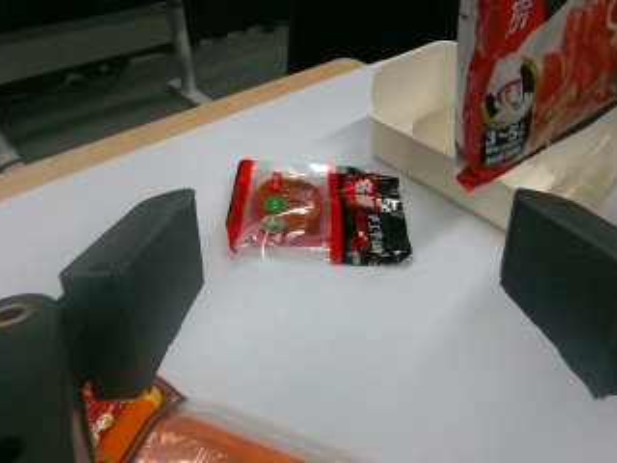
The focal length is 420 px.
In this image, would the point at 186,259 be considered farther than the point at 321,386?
No

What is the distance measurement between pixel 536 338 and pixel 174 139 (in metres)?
0.395

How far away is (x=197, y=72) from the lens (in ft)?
6.875

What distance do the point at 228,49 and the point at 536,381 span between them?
2428 millimetres

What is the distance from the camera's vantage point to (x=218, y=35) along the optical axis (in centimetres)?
238.0

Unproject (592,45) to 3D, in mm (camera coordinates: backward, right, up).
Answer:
(-246, 174, 114)

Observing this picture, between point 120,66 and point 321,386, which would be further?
point 120,66

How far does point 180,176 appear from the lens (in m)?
0.416

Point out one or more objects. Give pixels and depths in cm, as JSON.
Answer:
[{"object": "big packet", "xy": [544, 78], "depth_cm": 24.0}, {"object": "tray", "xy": [402, 91], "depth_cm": 44.8}]

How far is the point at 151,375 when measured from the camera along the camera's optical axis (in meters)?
0.080

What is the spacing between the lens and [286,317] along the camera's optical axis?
0.300 m

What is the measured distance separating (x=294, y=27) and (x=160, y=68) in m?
0.971

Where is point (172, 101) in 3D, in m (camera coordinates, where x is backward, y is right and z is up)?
(-1.895, -0.605, 0.581)

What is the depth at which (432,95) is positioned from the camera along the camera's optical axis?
48.1 cm

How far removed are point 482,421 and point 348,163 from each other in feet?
0.911

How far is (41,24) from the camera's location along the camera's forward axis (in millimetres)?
1730

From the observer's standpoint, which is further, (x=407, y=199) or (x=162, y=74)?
(x=162, y=74)

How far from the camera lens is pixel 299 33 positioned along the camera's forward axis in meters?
1.467
